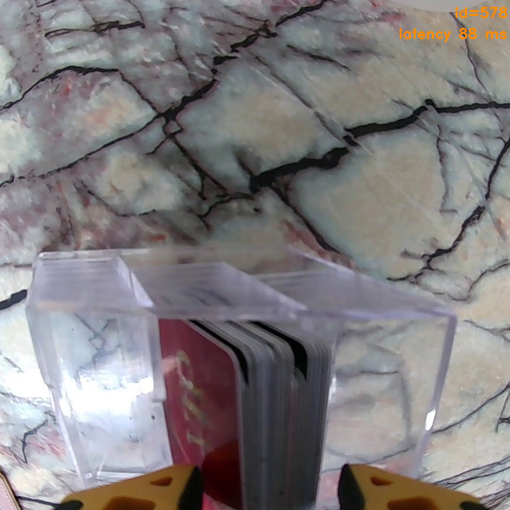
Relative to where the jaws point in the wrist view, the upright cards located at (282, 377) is three centimetres up.
